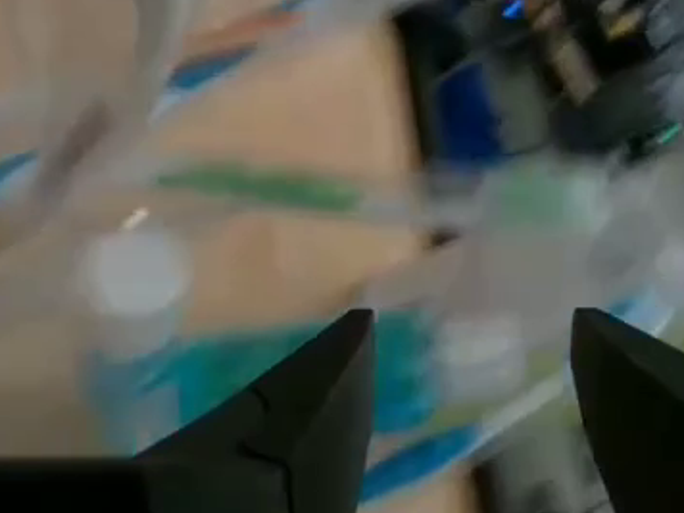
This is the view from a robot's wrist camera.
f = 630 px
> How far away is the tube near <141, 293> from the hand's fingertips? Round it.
The fingertips are 16 centimetres from the tube near <141, 293>.
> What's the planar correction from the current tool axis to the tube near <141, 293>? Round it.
In gripper coordinates, pointing the fingers straight at the tube near <141, 293> calls for a shift of 11 centimetres left and 5 centimetres down.
